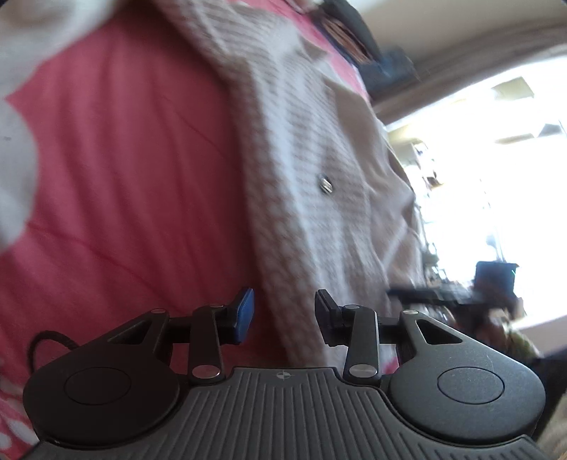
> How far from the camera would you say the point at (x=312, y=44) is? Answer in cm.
approx. 42.1 centimeters
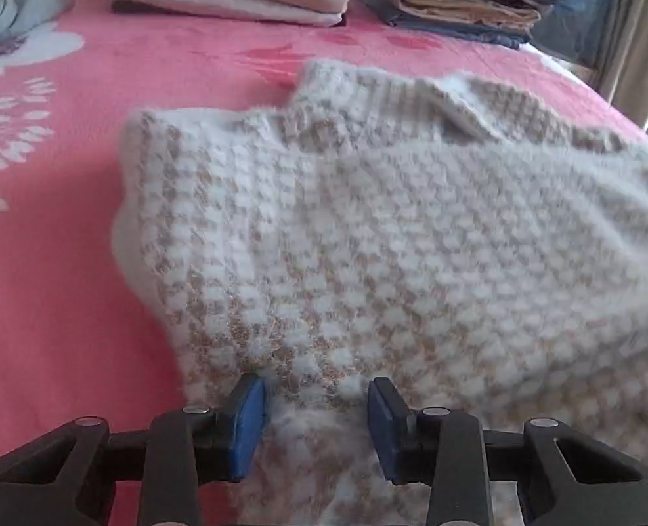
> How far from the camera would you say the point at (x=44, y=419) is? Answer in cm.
approx. 14.4 centimeters
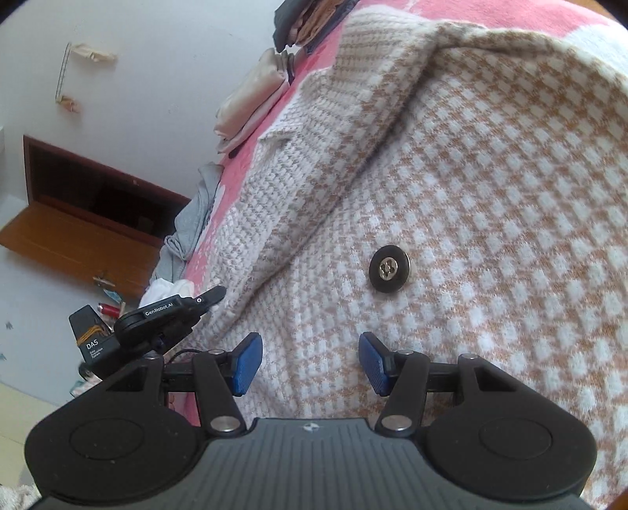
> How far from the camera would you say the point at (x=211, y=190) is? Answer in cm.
approx. 77.2 centimeters
